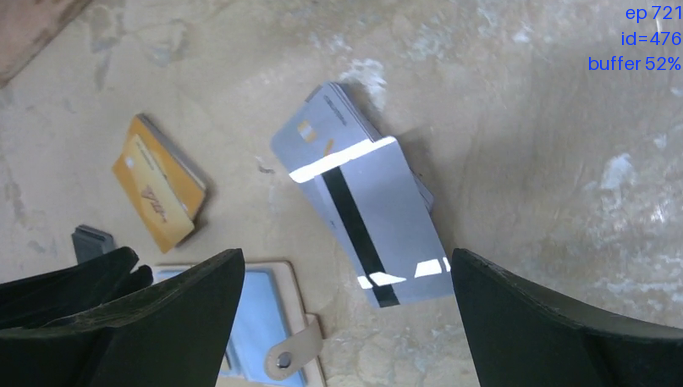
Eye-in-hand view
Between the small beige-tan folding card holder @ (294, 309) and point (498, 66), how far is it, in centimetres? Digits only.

19.6

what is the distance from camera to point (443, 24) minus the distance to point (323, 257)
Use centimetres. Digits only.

-6.9

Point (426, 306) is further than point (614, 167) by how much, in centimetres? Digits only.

6.0

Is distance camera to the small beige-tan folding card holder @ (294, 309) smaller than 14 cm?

No.

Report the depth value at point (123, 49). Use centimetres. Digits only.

28.0

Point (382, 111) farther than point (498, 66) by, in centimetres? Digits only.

3.2

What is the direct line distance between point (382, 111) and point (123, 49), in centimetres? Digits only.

21.6

